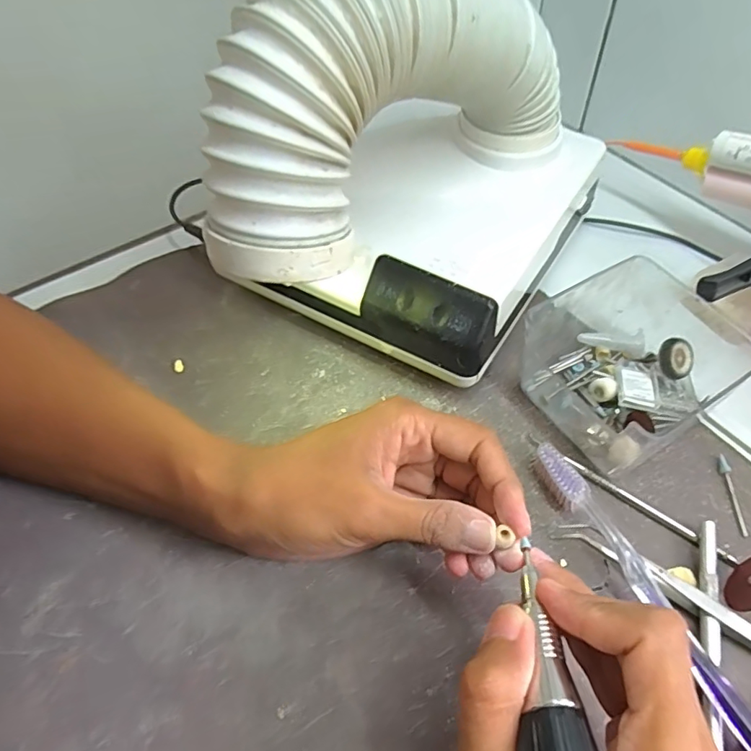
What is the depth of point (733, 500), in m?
0.292
